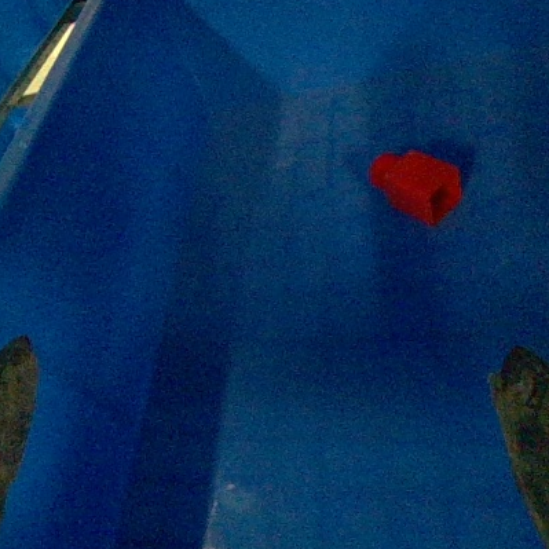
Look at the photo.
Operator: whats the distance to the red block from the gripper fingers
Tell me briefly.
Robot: The Euclidean distance from the gripper fingertips to the red block is 295 mm.
